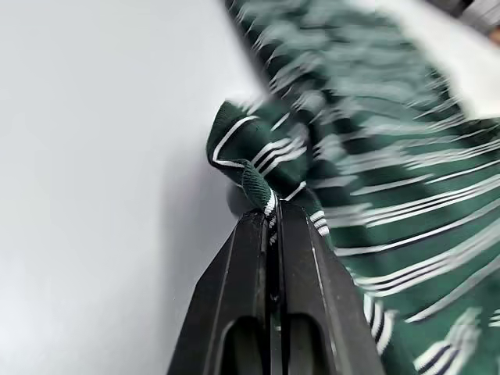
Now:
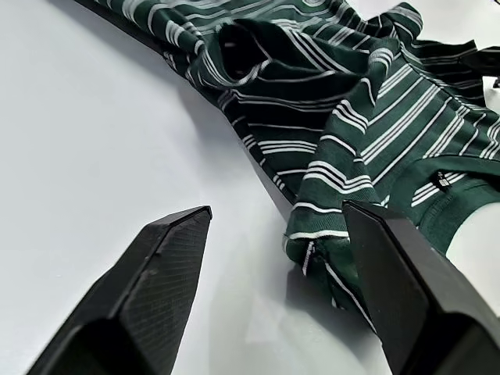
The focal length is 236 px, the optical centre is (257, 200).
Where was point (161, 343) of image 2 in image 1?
on the gripper
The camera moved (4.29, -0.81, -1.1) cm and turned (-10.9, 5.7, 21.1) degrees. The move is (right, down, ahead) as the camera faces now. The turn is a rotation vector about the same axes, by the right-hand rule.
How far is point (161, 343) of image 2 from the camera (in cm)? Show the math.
Same point in image 1: it moves with the camera, so can't triangulate
Estimated depth: about 6.2 cm
